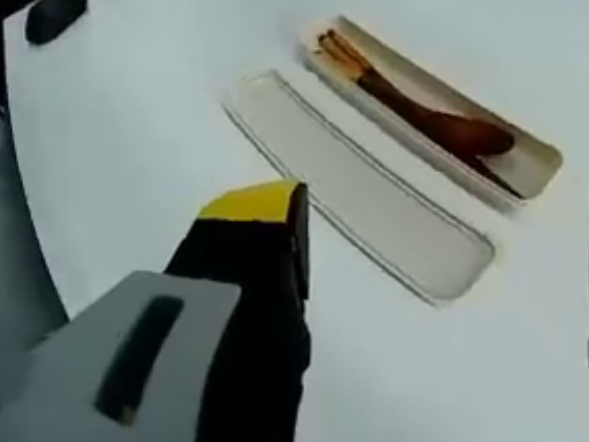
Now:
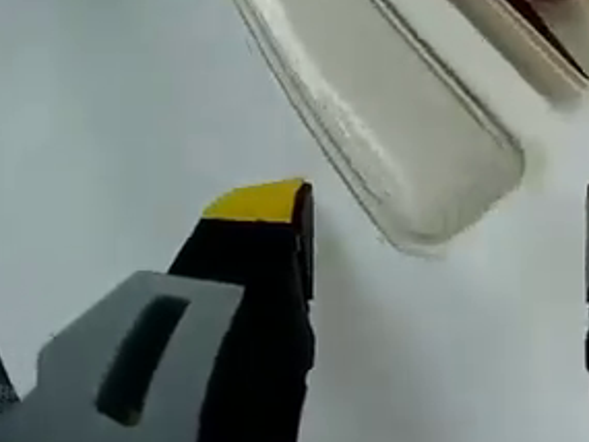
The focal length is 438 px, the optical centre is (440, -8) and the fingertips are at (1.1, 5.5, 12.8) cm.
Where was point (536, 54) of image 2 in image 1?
[485, 189]
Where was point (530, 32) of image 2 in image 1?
[481, 178]
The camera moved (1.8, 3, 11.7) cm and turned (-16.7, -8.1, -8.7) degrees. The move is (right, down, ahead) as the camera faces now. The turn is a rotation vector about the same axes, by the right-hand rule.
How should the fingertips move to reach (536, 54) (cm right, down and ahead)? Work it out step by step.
In image 1: (485, 189)
Lens distortion: too large to triangulate
Depth by eye ~ 15.7 cm
Right of the camera = (x - centre x) * depth / focal length = (536 - 440) * 15.7 / 438 = 3.4 cm
Down from the camera = (y - centre y) * depth / focal length = (54 - (-8)) * 15.7 / 438 = 2.2 cm
Offset = (right, down, depth) - fingertips = (3.4, 2.2, 15.7) - (1.1, 5.5, 12.8) = (2.3, -3.3, 2.9) cm
If I closed now, would that point be between the fingertips? no
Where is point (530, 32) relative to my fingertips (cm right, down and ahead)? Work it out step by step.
In image 1: (481, 178)
Lens distortion: too large to triangulate
Depth by eye ~ 15.7 cm
Right of the camera = (x - centre x) * depth / focal length = (530 - 440) * 15.7 / 438 = 3.2 cm
Down from the camera = (y - centre y) * depth / focal length = (32 - (-8)) * 15.7 / 438 = 1.4 cm
Offset = (right, down, depth) - fingertips = (3.2, 1.4, 15.7) - (1.1, 5.5, 12.8) = (2.1, -4.1, 2.9) cm
If I closed now, would that point be between the fingertips? no
